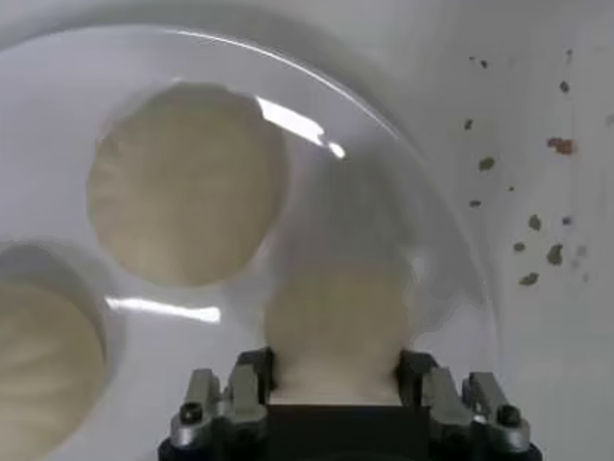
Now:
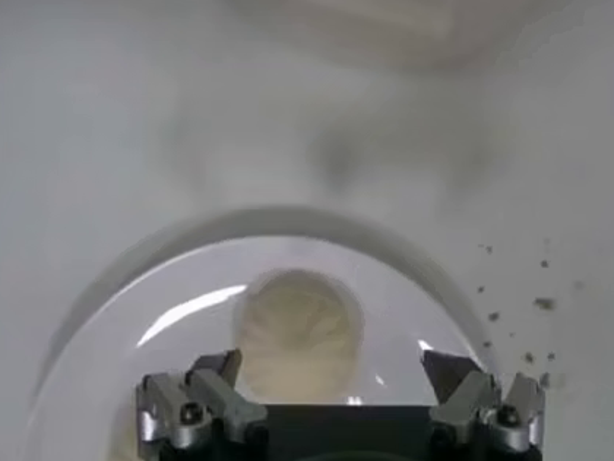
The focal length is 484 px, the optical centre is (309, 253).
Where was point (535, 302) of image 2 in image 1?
[550, 143]
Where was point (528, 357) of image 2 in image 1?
[534, 223]
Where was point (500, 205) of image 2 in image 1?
[504, 0]
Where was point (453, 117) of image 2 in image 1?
out of view
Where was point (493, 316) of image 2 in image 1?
[486, 164]
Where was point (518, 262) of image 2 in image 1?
[526, 86]
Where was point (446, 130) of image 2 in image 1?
out of view
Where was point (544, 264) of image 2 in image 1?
[565, 89]
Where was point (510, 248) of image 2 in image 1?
[516, 64]
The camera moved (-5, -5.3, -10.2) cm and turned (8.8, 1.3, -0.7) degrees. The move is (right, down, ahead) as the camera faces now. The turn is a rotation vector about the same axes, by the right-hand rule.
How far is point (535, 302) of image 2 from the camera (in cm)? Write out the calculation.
Match in image 1: (550, 143)
Lens distortion: small
Corrected for the turn = (550, 143) rotated by (-8.8, -1.3, 0.7) degrees = (532, 223)
Parallax in y = 223 - 302 = -79 px
Pixels from centre = 223 - 253 = -30 px
Depth = (focal length * move down - pixels from centre * move ahead) / parallax = (484 * (-5.3) - (-30) * (-10.2)) / (-79) = (-2565.2 - 306) / (-79) = -2871.2 / (-79) = 36.3 cm
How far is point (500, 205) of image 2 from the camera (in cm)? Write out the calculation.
Match in image 1: (504, 0)
Lens distortion: small
Corrected for the turn = (504, 0) rotated by (-8.8, -1.3, 0.7) degrees = (482, 92)
Parallax in y = 92 - 205 = -113 px
Pixels from centre = 92 - 253 = -161 px
Depth = (focal length * move down - pixels from centre * move ahead) / parallax = (484 * (-5.3) - (-161) * (-10.2)) / (-113) = (-2565.2 - 1642.2) / (-113) = -4207.4 / (-113) = 37.2 cm
